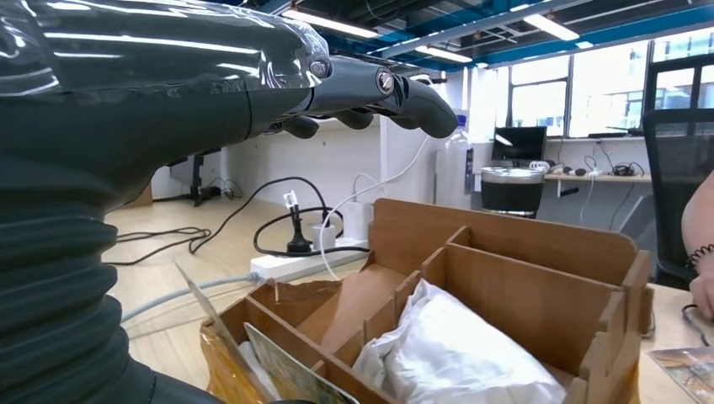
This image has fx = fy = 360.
Question: The spot at [327, 372] is how far from the camera? Answer in a sentence.
Answer: The distance between the camera and the spot at [327, 372] comes out to 17 cm.

